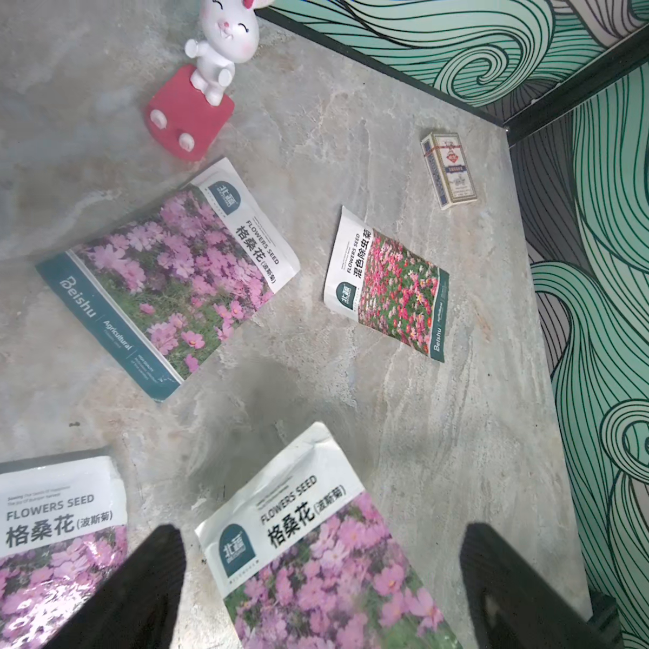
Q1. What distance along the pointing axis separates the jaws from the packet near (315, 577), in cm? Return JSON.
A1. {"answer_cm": 6.1}

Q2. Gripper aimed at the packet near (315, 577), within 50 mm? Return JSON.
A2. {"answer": false}

